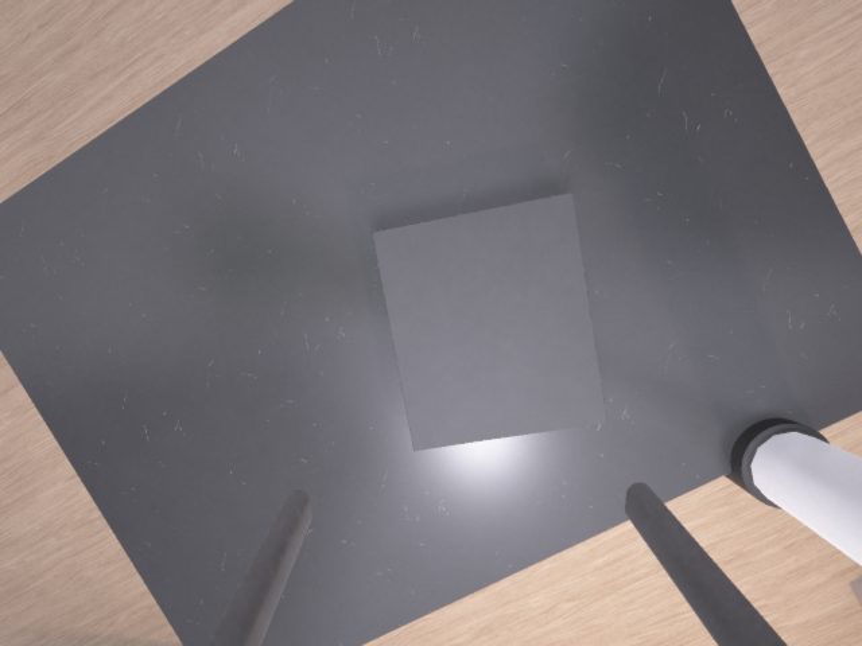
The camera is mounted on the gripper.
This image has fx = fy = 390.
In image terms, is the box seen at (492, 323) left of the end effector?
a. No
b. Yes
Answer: a.
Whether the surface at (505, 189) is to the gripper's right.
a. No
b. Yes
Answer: b.
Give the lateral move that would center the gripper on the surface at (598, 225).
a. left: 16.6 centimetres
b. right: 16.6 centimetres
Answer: b.
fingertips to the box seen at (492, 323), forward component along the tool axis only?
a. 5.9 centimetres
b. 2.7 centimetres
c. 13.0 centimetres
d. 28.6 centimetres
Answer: d.
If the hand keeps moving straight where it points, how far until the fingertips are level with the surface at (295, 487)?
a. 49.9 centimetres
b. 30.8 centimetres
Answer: b.
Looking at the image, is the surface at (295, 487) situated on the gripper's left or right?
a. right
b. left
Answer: b.
